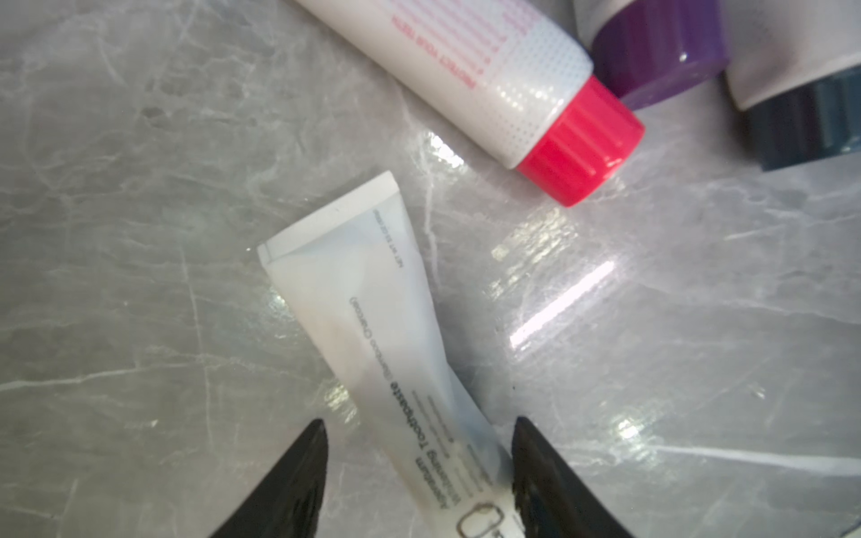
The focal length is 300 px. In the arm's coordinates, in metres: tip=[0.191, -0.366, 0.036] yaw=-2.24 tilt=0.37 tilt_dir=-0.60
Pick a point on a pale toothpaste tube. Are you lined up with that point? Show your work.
Pale toothpaste tube: pixel (345, 267)
Spot straight below the gripper: (421, 434)
Gap right in the image ≈ -0.024 m
Gap up in the image ≈ 0.048 m
Image right, in the arm's axes = (cos(yaw), sin(yaw)) = (cos(-2.24), sin(-2.24)) = (-0.620, -0.784)
Image up, in the arm's axes = (-sin(yaw), cos(yaw)) = (0.784, -0.620)
Move = gap right × image right + gap up × image up = -0.024 × (-0.620, -0.784) + 0.048 × (0.784, -0.620) = (0.053, -0.011) m
New position = tip + move = (0.191, -0.366) + (0.053, -0.011) = (0.244, -0.377) m
Length of the move = √(0.053² + (-0.011)²) = 0.054 m
Lined up (within 0.02 m)? 0.054 ≥ 0.02, so no
